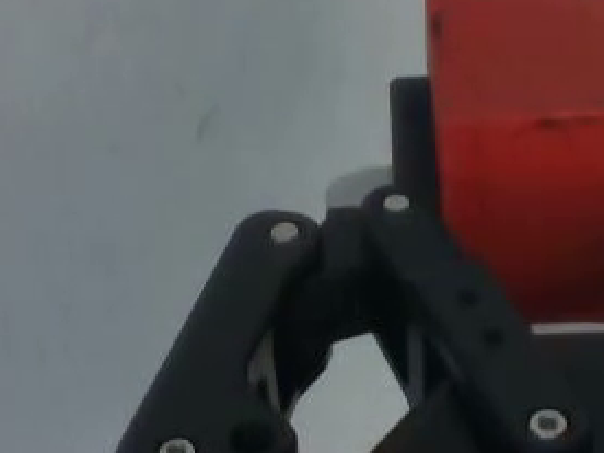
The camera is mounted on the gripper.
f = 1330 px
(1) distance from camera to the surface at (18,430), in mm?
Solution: Roughly 497 mm from the viewpoint.
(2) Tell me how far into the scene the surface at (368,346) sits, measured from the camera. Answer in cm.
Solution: Roughly 47.7 cm from the viewpoint.
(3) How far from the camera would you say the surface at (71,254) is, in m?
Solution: 0.445 m from the camera.
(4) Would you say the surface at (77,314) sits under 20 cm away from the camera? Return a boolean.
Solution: false
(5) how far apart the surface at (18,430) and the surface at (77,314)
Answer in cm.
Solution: I get 6.3 cm.
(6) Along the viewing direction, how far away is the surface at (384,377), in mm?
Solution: Approximately 487 mm.
